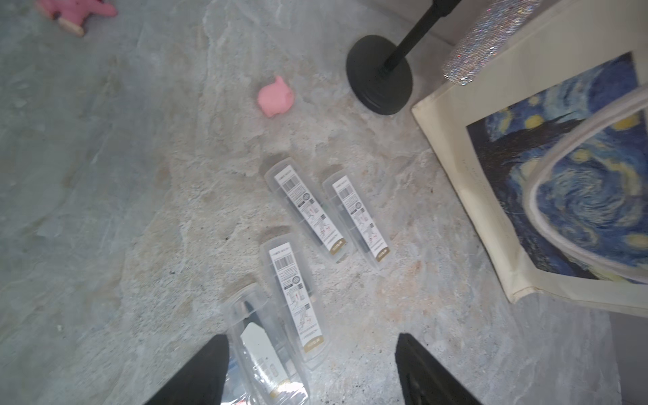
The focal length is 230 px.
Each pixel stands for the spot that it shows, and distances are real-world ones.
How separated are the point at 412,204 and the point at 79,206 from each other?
382 mm

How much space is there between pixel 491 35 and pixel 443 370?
29.0 centimetres

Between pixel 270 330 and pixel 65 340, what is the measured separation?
170mm

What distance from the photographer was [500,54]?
0.252 metres

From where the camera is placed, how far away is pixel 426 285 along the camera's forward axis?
1.065ft

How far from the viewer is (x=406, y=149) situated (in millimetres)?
347

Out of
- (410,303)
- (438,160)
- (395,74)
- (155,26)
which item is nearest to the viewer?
(155,26)

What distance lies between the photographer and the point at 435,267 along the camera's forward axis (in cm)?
33.5

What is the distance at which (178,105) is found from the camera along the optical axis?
0.242 metres

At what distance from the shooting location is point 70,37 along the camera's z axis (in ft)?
0.711

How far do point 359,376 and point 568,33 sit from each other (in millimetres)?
387

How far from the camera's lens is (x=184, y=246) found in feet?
0.744

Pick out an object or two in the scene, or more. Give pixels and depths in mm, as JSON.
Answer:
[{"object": "white insert", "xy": [260, 344], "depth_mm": 231}, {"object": "cream canvas bag", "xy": [455, 176], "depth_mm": 357}, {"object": "black round stand", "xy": [380, 75], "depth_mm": 329}]

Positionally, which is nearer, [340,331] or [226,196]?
[226,196]

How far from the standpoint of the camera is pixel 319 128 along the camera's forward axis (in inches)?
11.77

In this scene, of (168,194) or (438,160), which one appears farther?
(438,160)

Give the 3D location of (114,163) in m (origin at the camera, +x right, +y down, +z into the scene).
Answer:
(-0.191, -0.044, 0.215)

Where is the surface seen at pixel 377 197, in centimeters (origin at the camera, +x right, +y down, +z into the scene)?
(8.8, -1.9, 31.7)
